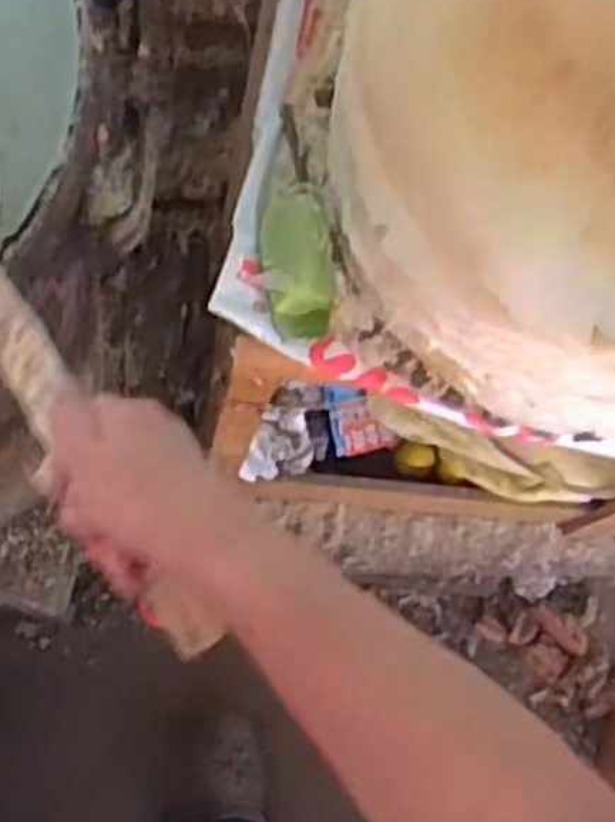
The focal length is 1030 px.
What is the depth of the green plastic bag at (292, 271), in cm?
72.0
